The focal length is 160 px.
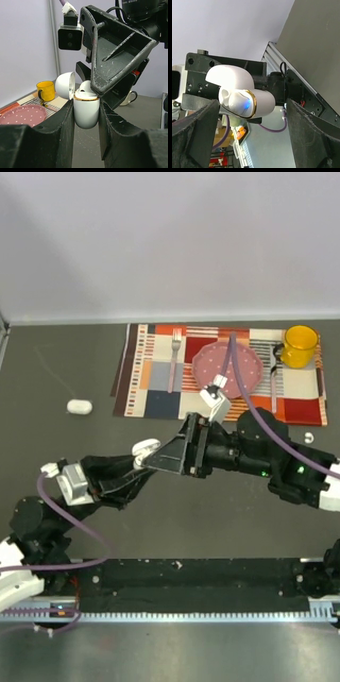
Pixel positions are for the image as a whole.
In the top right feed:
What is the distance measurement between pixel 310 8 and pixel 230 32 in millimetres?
310

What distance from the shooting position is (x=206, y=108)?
0.379ft

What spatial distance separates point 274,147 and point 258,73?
1.533ft

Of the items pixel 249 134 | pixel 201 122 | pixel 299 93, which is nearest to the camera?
pixel 201 122

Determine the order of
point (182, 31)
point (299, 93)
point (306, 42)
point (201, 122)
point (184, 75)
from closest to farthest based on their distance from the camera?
point (201, 122), point (184, 75), point (299, 93), point (306, 42), point (182, 31)

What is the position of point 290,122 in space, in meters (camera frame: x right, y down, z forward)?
(0.028, 0.030, 0.132)

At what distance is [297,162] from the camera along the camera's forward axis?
11.1 cm

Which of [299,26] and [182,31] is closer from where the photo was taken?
[299,26]

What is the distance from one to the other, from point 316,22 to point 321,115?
27.1cm

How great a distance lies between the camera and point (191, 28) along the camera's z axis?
594 millimetres

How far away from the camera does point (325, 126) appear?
3.44 inches

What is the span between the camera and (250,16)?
2.066 ft

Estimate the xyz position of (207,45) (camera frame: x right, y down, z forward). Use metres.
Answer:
(-0.195, -0.155, 0.651)

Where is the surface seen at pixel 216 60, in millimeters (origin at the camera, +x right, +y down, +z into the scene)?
(-49, -30, 204)

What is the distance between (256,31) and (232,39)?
0.104 m

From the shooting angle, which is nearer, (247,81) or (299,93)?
(247,81)

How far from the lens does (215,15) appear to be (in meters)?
0.591

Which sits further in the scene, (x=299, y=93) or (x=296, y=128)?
(x=299, y=93)

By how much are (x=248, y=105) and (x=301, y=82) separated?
0.411m

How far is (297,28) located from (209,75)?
1.626 ft

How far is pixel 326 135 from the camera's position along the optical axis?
0.073 metres

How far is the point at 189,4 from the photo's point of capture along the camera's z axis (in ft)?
1.792

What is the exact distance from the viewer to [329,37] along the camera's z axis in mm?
430
